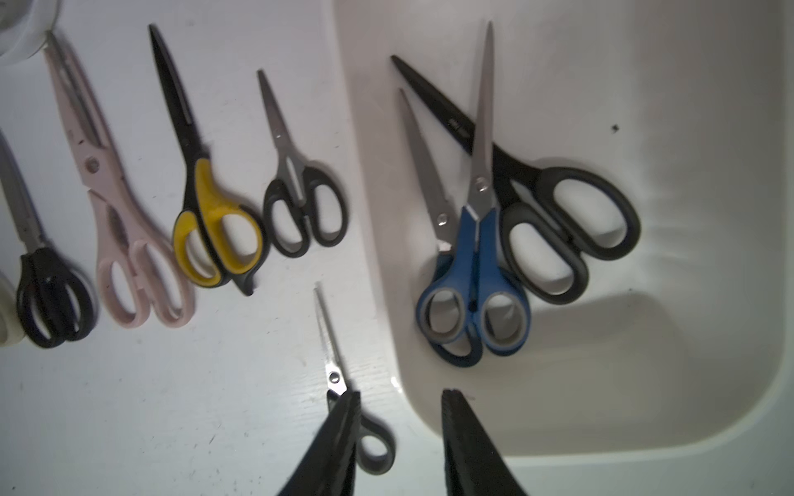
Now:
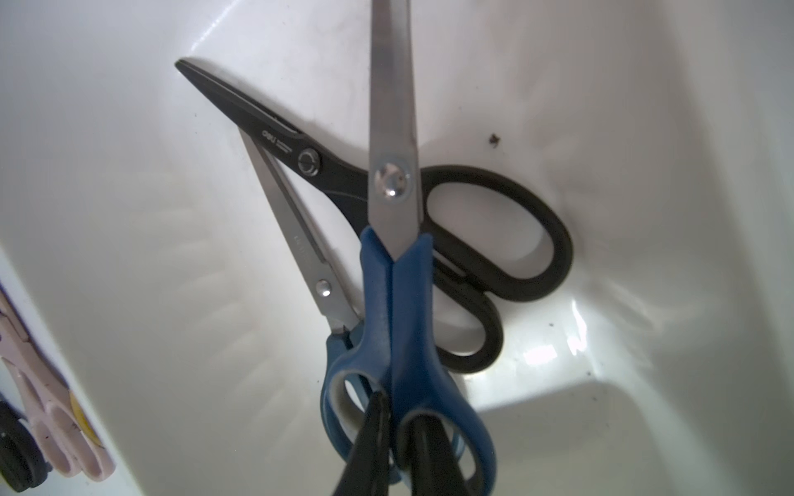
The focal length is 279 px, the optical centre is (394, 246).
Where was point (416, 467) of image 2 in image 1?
on the gripper
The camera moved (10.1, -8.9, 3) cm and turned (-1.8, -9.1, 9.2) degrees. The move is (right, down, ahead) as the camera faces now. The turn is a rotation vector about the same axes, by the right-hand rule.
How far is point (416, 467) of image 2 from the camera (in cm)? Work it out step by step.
In image 1: it moves with the camera, so can't triangulate
Depth ~ 6.7 cm
